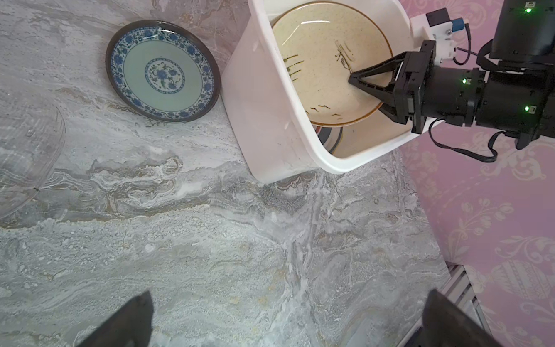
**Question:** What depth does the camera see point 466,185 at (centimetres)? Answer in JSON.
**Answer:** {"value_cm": 62.8}

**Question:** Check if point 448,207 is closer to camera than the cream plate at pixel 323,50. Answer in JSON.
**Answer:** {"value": false}

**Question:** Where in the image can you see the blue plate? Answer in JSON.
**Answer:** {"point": [162, 70]}

